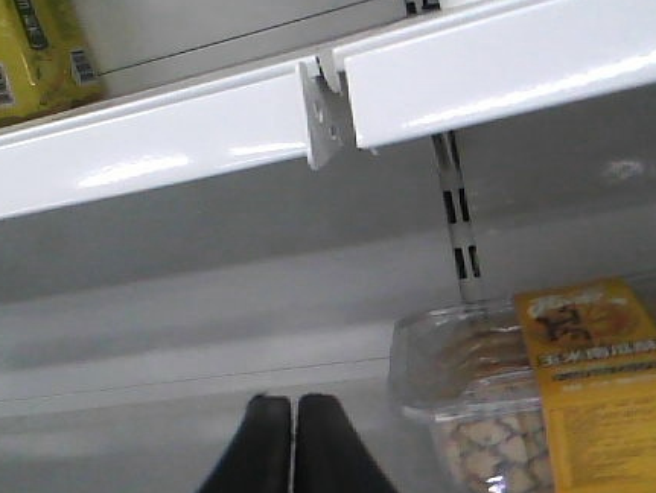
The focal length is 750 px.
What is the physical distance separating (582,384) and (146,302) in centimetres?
43.1

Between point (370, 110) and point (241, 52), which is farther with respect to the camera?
point (241, 52)

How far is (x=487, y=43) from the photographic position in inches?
8.53

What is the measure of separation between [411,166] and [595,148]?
5.49 inches

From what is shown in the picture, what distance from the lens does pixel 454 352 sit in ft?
1.636

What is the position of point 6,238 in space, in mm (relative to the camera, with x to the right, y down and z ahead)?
(-315, -8, 724)

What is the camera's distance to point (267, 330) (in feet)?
2.277

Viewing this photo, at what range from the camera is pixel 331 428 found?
102mm

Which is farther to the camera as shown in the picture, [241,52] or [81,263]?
[81,263]

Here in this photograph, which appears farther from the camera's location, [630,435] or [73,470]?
[73,470]

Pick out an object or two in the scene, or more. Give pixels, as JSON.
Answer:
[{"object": "clear snack box", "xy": [600, 394]}]

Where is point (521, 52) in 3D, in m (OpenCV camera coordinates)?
(0.054, -0.054, 0.214)

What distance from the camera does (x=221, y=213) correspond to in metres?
0.667

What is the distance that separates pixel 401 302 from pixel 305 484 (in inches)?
22.35

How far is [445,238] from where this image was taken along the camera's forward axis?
2.067 ft

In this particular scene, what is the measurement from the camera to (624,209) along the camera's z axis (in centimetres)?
59.4

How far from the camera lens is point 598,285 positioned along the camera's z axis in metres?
0.529

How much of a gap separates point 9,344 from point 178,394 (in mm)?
188
